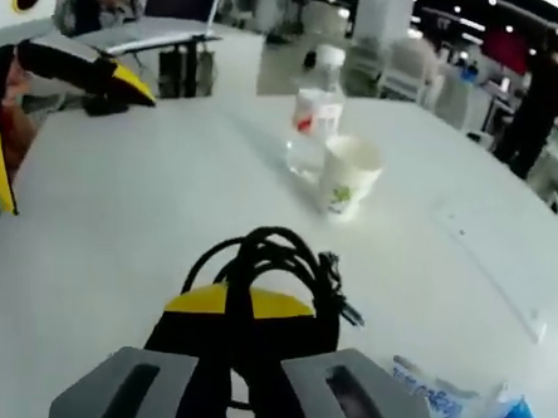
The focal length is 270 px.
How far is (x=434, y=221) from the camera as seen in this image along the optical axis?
347mm

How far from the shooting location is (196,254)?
0.777 feet

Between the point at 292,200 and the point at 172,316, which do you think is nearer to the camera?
the point at 172,316

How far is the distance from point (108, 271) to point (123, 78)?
0.558 ft

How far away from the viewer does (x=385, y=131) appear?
58.0 centimetres

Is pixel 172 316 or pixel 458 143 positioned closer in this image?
pixel 172 316

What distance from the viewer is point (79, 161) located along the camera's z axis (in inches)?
11.45

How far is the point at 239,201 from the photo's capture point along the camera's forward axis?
0.999 feet

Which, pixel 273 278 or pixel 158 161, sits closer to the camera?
pixel 273 278

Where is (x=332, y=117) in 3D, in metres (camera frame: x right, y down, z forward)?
(0.068, -0.110, 0.310)

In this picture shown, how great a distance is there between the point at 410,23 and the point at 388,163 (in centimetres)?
495.4

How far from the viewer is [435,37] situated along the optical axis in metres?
2.190

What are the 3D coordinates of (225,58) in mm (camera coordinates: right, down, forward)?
(-345, -1033, 1597)

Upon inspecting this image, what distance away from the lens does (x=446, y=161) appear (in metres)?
0.535

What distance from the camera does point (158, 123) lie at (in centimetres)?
40.9

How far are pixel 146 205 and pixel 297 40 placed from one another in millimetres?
5069

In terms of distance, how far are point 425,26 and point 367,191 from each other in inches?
129.43

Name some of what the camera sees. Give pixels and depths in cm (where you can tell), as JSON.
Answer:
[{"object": "coiled black cable", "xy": [264, 256]}, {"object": "white table", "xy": [107, 239], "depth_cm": 21.9}]
